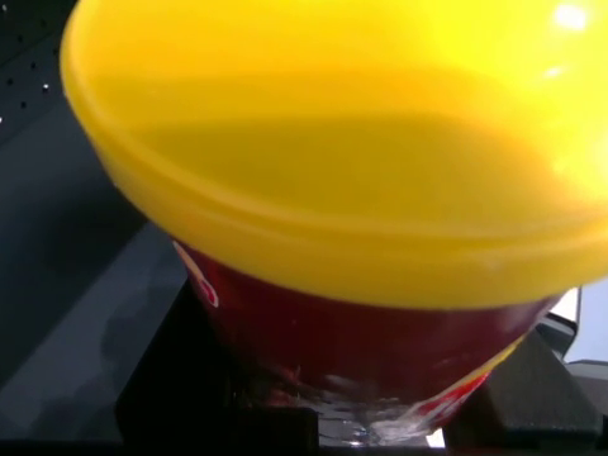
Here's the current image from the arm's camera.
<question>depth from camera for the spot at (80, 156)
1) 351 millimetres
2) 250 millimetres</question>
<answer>1</answer>
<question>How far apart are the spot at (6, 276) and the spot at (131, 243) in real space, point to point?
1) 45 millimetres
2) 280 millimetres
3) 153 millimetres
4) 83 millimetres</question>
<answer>4</answer>
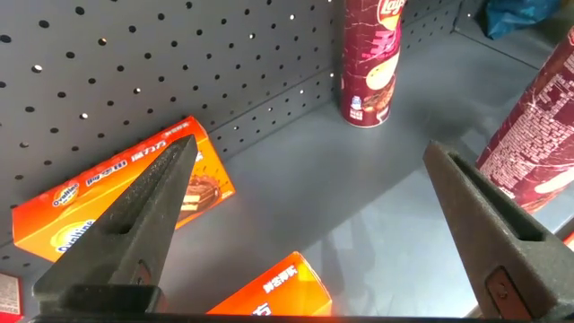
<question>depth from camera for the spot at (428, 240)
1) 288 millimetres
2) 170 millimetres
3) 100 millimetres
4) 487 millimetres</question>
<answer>1</answer>
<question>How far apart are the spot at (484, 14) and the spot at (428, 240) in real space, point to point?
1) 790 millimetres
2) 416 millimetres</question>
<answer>2</answer>
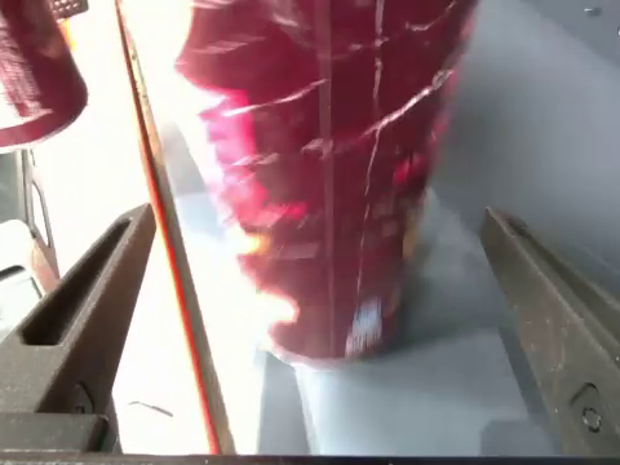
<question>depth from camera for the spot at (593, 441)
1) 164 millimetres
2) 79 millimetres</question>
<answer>2</answer>
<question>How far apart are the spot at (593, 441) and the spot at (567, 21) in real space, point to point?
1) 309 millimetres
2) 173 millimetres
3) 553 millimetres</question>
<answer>1</answer>
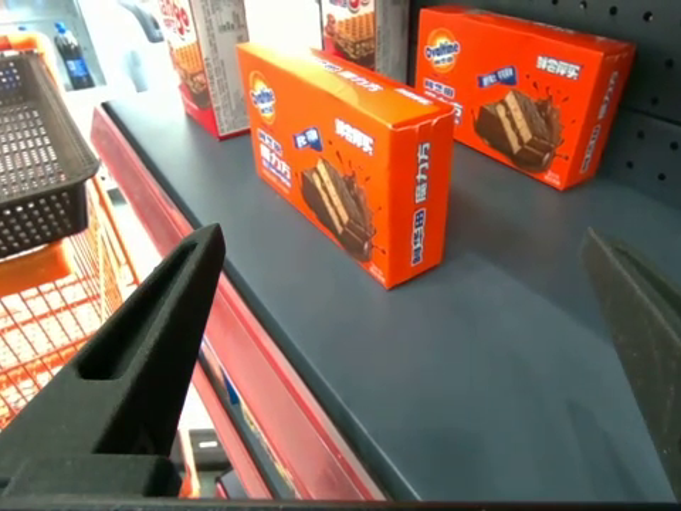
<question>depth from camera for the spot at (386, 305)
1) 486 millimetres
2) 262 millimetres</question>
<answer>2</answer>
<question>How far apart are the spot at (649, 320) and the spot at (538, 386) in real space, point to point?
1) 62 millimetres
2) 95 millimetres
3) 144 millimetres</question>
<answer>3</answer>
